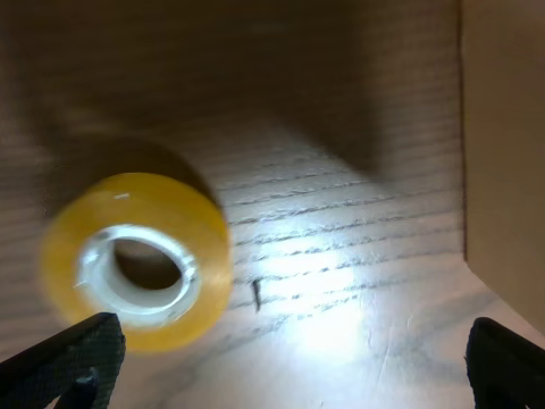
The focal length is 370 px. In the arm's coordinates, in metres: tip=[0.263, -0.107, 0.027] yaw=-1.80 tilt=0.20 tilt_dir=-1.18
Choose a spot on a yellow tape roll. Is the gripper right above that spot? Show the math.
Yellow tape roll: at (141, 206)
Spot straight below the gripper: (271, 264)
Offset right in the picture ~ -0.037 m
Offset up in the picture ~ 0.030 m
Picture right, in the arm's axes = (cos(yaw), sin(yaw)) = (cos(-1.80), sin(-1.80)) = (-0.227, -0.974)
Picture up, in the arm's axes = (-sin(yaw), cos(yaw)) = (0.974, -0.227)
Move = offset right * picture right + offset up * picture up = -0.037 * (-0.227, -0.974) + 0.030 * (0.974, -0.227) = (0.038, 0.029) m
Goal = tip + move = (0.263, -0.107) + (0.038, 0.029) = (0.301, -0.078) m
Length of the move = sqrt(0.038**2 + 0.029**2) = 0.048 m
Lined up (within 0.02 m)? 0.048 >= 0.02, so no
